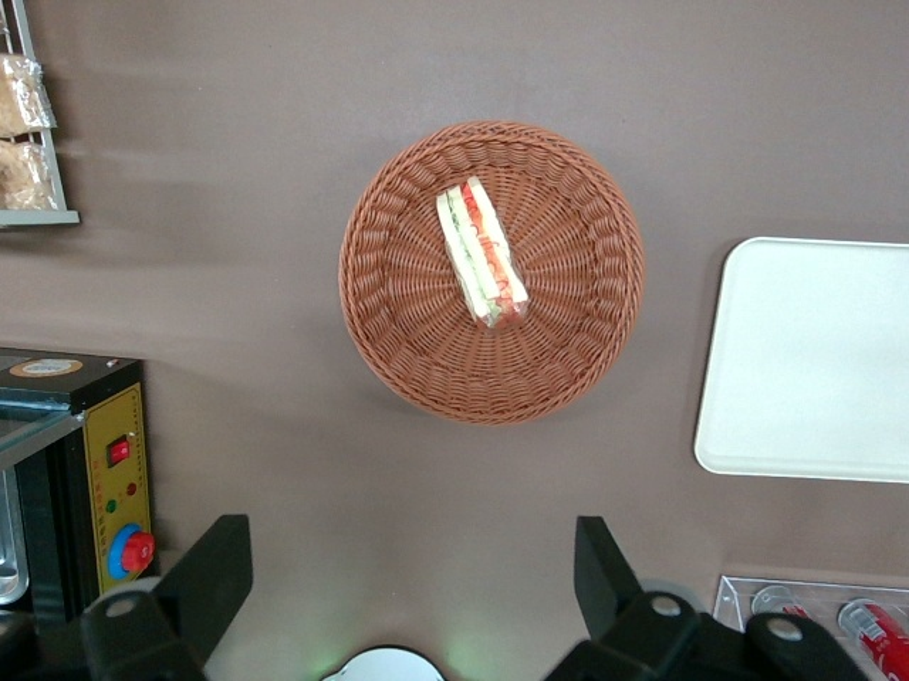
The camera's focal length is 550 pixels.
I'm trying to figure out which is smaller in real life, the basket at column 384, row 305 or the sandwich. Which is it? the sandwich
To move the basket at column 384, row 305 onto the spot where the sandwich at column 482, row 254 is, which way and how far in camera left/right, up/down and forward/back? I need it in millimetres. right 98 millimetres / up 37 millimetres / back 100 millimetres
